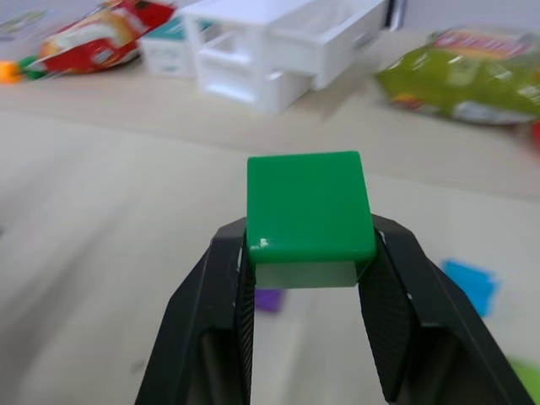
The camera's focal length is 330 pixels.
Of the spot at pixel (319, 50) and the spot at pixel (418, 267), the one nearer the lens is the spot at pixel (418, 267).
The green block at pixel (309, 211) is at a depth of 8.1 cm.
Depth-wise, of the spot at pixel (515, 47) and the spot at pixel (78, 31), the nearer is the spot at pixel (515, 47).
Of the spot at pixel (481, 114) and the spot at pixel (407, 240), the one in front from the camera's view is the spot at pixel (407, 240).
